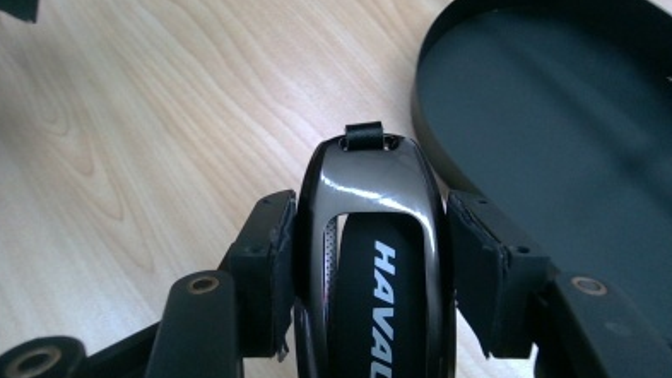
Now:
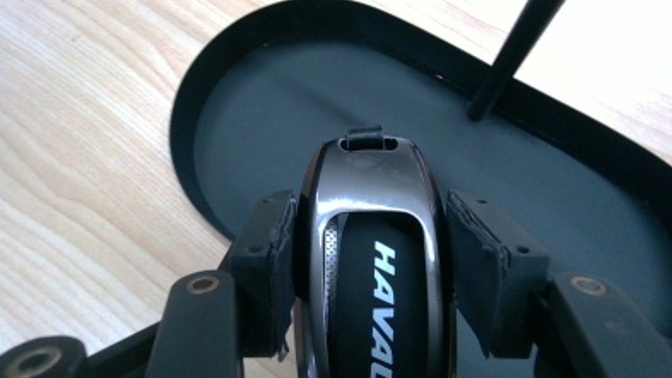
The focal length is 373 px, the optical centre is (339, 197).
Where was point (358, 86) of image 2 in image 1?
[581, 68]
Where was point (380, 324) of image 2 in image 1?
moved
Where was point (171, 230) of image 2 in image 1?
hidden
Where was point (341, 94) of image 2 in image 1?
[563, 72]
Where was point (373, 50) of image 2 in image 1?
[602, 38]
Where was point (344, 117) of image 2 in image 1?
[563, 93]
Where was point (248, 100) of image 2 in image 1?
[471, 56]
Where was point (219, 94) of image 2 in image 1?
[443, 45]
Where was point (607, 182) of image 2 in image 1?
out of view
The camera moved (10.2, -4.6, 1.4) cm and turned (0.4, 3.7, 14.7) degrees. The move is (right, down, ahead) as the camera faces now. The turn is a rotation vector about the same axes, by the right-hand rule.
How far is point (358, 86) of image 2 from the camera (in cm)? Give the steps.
Same point in image 1: (581, 68)
Lens distortion: small
Corrected for the turn = (581, 68) rotated by (-0.4, -3.7, -14.7) degrees = (510, 23)
Disparity in x = 510 − 358 = 152 px
Pixels from centre = 510 − 339 = 171 px
Depth = (focal length × move right − pixels from centre × move ahead) ÷ disparity = (373 × 10.2 − 171 × 1.4) ÷ 152 = (3804.6 − 239.4) ÷ 152 = 3565.2 ÷ 152 = 23.5 cm
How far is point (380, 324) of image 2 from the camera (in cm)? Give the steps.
Same point in image 1: it moved, so can't triangulate
Depth by eye ≈ 8.2 cm
